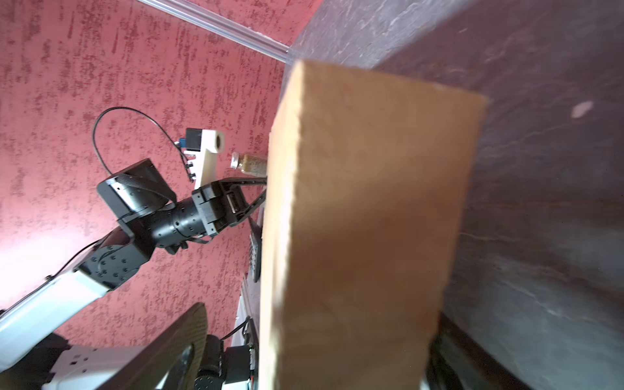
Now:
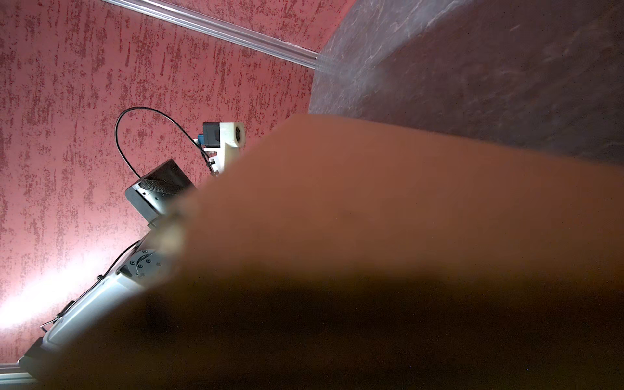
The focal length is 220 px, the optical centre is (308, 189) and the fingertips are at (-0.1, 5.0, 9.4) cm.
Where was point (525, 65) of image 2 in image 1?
[470, 64]
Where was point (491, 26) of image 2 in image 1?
[444, 28]
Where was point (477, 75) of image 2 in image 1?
[431, 72]
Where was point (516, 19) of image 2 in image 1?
[465, 22]
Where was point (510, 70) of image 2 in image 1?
[458, 68]
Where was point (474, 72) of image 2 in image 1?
[429, 69]
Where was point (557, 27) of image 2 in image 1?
[495, 32]
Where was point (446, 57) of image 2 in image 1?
[405, 53]
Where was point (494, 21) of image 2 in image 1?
[446, 24]
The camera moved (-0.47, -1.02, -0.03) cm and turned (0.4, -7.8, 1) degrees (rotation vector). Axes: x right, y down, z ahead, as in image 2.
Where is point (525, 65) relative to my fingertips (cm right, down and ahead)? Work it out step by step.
In image 1: (470, 64)
Lens distortion: small
With the camera's turn undone = (470, 64) rotated by (-0.4, 7.8, -1) degrees = (518, 48)
Disparity in y = 48 - 65 = -17 px
Pixels from centre = 48 - 189 = -141 px
Depth = (focal length * move down - pixels from centre * move ahead) / disparity = (220 * (-1.02) - (-141) * (-0.03)) / (-17) = (-224.4 - 4.23) / (-17) = -228.63 / (-17) = 13.4 cm
Right of the camera ≈ 13.3 cm
Down from the camera ≈ -7.1 cm
Offset = (right, down, depth) - fingertips = (13.3, -7.1, 13.4) - (-0.1, 5.0, 9.4) = (13.4, -12.1, 4.0) cm
Between the fingers? no
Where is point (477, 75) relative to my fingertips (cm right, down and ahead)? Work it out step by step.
In image 1: (431, 72)
Lens distortion: small
With the camera's turn undone = (431, 72) rotated by (-0.4, 7.8, -1) degrees = (471, 61)
Disparity in y = 61 - 75 = -14 px
Pixels from centre = 61 - 189 = -128 px
Depth = (focal length * move down - pixels from centre * move ahead) / disparity = (220 * (-1.02) - (-128) * (-0.03)) / (-14) = (-224.4 - 3.84) / (-14) = -228.24 / (-14) = 16.3 cm
Right of the camera ≈ 12.6 cm
Down from the camera ≈ -8.0 cm
Offset = (right, down, depth) - fingertips = (12.6, -8.0, 16.3) - (-0.1, 5.0, 9.4) = (12.7, -13.0, 6.9) cm
Between the fingers? no
